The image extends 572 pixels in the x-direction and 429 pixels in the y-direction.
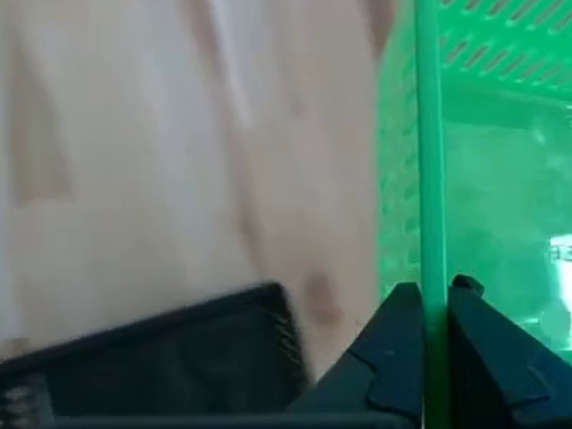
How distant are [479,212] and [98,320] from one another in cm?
22.5

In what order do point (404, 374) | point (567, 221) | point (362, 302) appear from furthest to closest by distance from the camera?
point (362, 302) → point (567, 221) → point (404, 374)

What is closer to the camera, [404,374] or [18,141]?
[404,374]

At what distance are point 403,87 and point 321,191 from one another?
0.630ft

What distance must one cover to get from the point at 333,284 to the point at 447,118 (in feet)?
0.510

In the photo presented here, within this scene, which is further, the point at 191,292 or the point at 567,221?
the point at 191,292

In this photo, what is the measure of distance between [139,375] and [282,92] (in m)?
0.174

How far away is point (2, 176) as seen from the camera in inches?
12.50

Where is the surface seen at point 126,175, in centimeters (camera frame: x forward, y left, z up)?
(31.7, 8.8, 2.2)

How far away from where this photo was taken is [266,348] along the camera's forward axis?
0.279m

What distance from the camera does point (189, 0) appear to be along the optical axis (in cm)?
32.3

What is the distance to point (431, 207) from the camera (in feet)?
0.333

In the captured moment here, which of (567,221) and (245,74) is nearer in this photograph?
(567,221)

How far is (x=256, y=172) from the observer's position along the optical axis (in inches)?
12.48

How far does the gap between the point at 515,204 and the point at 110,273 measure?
226mm

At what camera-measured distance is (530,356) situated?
0.068 metres

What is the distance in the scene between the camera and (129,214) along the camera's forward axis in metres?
0.316

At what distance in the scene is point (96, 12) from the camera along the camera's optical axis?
32.3cm

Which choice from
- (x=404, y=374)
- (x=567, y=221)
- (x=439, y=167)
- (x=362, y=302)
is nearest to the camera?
(x=404, y=374)

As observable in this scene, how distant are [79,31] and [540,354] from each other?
0.319 m

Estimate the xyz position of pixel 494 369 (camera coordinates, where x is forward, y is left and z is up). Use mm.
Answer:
(65, -27, -20)

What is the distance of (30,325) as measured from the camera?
31.3 centimetres

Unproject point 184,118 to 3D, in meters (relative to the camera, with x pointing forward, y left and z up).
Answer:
(0.319, 0.056, 0.055)
